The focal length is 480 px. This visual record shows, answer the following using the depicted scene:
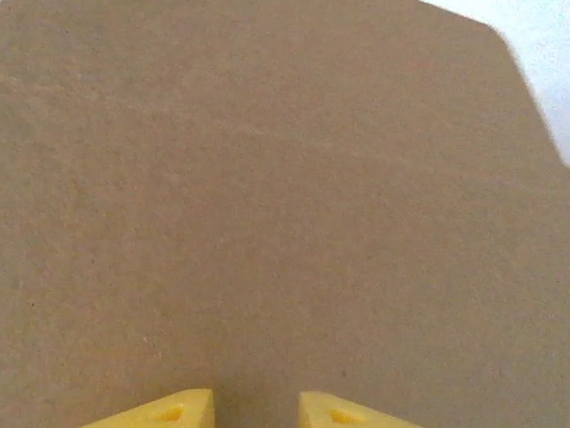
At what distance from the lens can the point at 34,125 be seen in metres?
0.087

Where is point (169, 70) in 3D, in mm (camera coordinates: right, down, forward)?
(-24, -30, 102)

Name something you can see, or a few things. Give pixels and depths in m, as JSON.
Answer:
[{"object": "lid", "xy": [229, 189], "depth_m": 0.104}]

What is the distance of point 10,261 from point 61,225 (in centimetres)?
1.1

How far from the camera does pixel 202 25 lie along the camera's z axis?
0.107 m

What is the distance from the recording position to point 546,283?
15.1 cm

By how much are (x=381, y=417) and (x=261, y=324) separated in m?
0.034

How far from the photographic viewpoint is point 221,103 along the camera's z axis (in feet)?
0.349

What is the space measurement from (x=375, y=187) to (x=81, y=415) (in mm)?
84

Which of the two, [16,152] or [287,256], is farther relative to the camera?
[287,256]

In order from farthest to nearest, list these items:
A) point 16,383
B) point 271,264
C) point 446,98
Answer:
point 446,98 > point 271,264 > point 16,383

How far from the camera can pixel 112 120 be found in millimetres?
94

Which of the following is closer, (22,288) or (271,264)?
(22,288)

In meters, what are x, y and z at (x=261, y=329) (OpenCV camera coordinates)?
(-0.005, 0.025, 0.103)

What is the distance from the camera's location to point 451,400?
12.6 centimetres

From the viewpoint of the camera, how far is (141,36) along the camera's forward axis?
10.0 centimetres

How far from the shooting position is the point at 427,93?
137 millimetres
